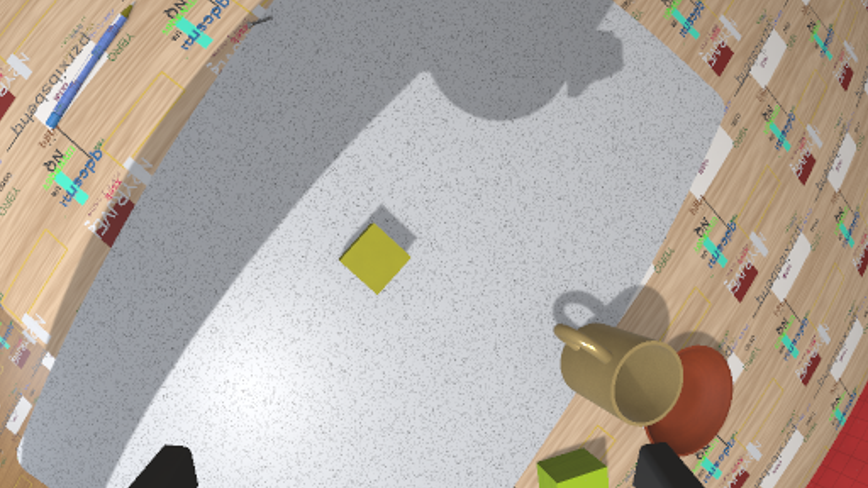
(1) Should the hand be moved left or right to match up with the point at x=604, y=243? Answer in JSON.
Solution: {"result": "right"}
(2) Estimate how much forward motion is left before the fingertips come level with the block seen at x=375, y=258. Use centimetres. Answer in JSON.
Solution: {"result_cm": 28.9}
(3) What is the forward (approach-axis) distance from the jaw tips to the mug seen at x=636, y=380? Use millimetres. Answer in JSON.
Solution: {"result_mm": 310}
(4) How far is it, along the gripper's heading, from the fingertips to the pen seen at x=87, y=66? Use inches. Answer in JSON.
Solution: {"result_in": 12.2}
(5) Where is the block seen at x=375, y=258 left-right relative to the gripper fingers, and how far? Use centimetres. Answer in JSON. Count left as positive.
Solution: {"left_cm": 2.8}
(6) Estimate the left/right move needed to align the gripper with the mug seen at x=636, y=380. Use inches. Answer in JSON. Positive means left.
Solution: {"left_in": -7.5}
